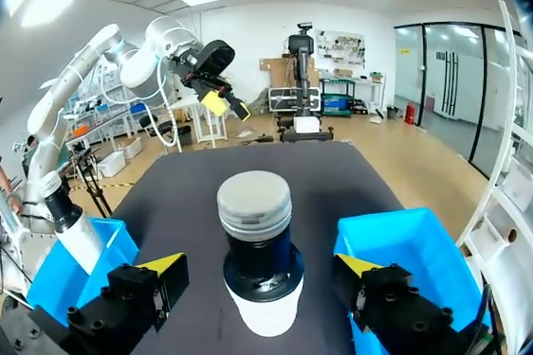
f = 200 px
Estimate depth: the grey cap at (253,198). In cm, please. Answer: ~10.2 cm
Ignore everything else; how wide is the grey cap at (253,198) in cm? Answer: ~3.8 cm
